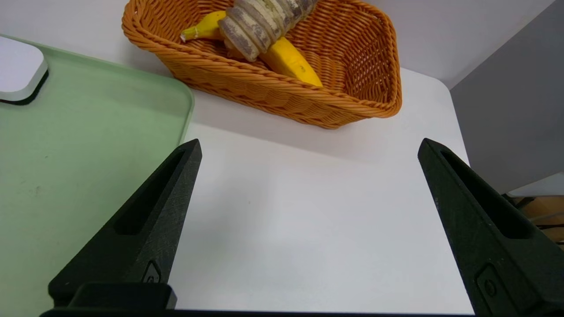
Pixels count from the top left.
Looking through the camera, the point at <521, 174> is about 71.4 centimeters away.
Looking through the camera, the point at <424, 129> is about 43.6 centimeters away.
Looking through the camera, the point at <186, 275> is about 25.4 centimeters away.
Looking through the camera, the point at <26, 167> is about 25.5 centimeters away.
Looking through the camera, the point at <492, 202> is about 8.5 centimeters away.
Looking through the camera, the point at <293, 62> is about 35.0 centimeters away.
